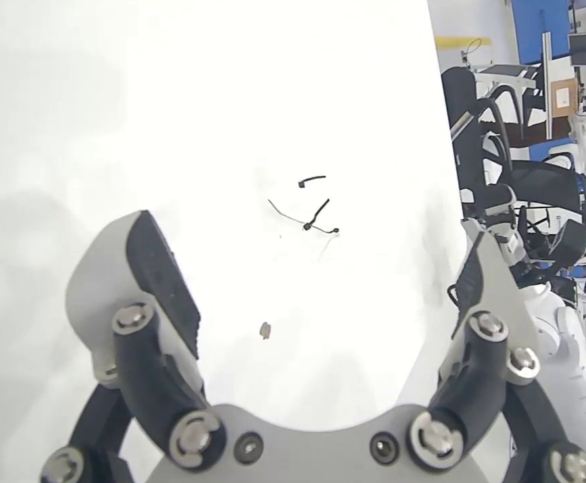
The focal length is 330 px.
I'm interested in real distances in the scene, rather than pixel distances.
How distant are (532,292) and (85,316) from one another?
576 millimetres

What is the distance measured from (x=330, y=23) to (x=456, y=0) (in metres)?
3.504

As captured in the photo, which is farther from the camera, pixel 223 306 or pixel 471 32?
pixel 471 32

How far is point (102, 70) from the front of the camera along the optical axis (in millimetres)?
170

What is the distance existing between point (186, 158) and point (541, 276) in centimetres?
52.4

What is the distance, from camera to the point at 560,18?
12.424ft

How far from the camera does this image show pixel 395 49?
44.0 cm

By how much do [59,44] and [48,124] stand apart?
41mm

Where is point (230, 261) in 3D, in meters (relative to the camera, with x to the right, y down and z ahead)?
(-0.045, 0.014, 0.238)

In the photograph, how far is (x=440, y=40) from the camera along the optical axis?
7.915ft

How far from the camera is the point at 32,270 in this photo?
6.00 inches

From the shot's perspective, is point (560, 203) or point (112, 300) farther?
point (560, 203)

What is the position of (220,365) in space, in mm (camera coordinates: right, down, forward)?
(-50, 86, 233)

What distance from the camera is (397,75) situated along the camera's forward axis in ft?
1.458

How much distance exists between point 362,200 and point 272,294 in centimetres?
17.2

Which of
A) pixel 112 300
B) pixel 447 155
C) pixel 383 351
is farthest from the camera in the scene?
pixel 447 155

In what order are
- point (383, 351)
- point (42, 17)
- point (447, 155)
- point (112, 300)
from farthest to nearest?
point (447, 155) → point (383, 351) → point (42, 17) → point (112, 300)

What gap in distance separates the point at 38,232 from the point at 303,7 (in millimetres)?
288

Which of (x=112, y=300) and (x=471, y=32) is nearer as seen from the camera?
(x=112, y=300)

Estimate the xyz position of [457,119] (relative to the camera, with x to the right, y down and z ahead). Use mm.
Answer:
(599, -442, 1104)

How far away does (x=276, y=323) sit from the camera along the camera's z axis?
27.4 centimetres

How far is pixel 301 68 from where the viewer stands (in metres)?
0.292

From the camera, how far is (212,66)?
0.221 m
